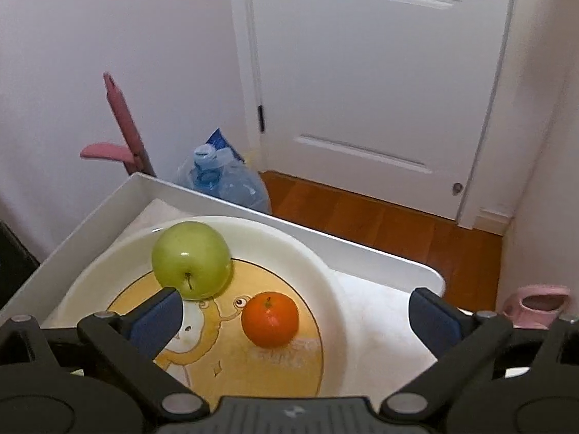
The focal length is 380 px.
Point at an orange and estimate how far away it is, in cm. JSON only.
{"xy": [270, 319], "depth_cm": 22.1}
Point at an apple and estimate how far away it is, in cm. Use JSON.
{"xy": [191, 258], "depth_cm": 23.4}
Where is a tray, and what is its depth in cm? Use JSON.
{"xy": [47, 266], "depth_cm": 24.4}
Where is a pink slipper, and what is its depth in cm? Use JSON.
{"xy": [540, 304], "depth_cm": 54.2}
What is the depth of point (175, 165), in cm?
109.6
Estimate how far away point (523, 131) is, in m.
0.96
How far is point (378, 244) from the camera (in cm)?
126.7
